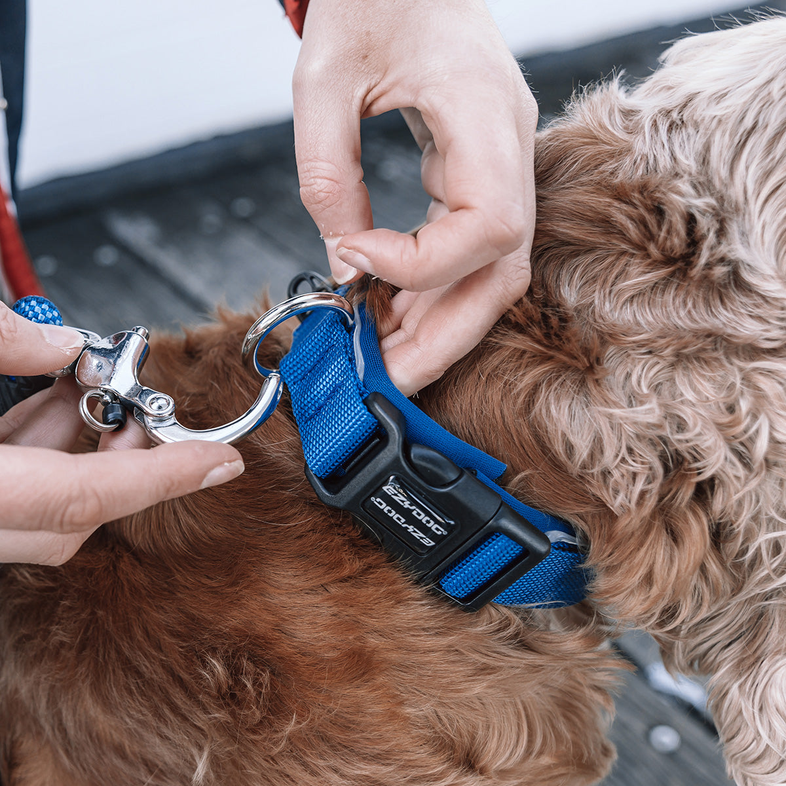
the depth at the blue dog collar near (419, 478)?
approximately 30 cm
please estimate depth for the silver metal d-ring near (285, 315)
approximately 33 cm
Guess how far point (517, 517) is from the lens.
approximately 31 cm
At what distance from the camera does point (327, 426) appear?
approximately 31 cm
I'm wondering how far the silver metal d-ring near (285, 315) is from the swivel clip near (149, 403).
approximately 5 cm
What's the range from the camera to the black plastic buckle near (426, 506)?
approximately 31 cm
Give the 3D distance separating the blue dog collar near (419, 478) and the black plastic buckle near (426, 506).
approximately 1 cm
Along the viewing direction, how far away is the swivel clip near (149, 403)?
approximately 32 cm
